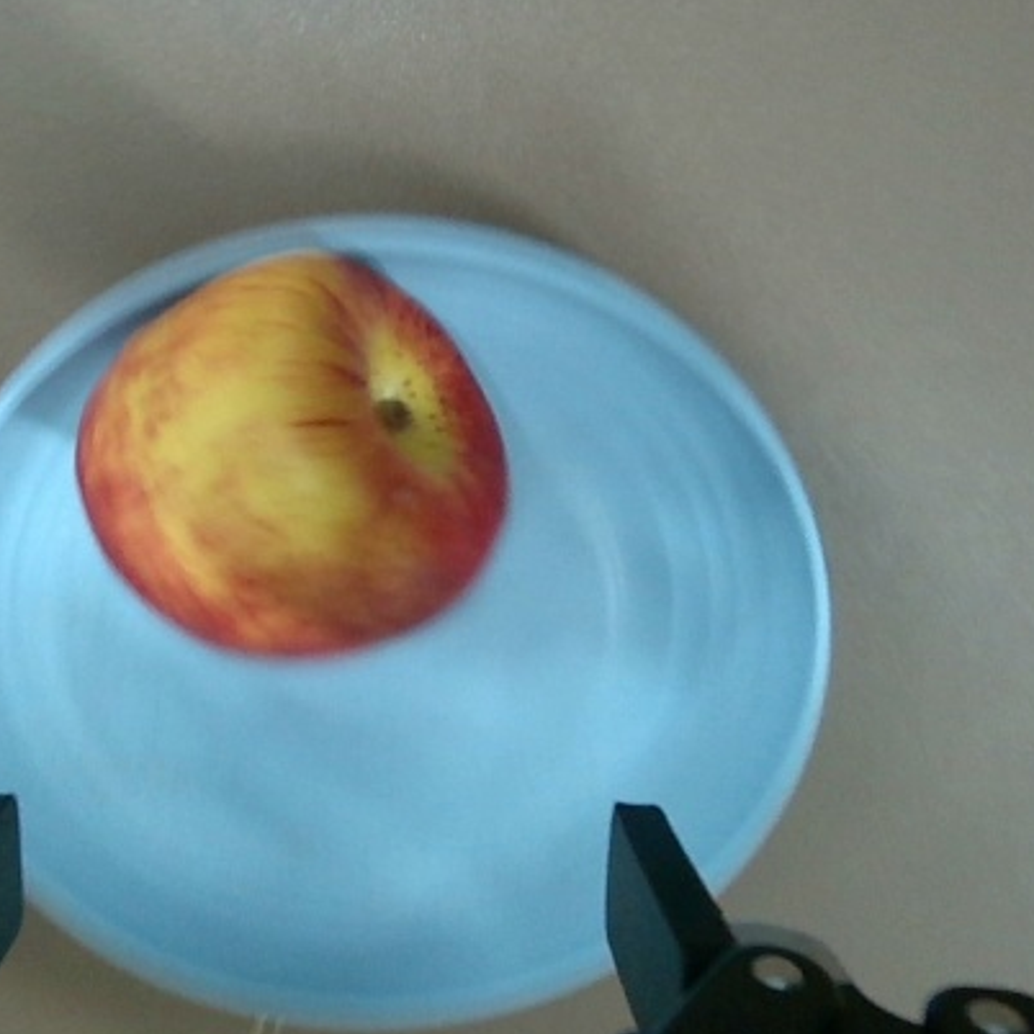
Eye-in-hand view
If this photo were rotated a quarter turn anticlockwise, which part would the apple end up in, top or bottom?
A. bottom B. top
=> A.
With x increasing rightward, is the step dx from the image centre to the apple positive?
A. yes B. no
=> B.
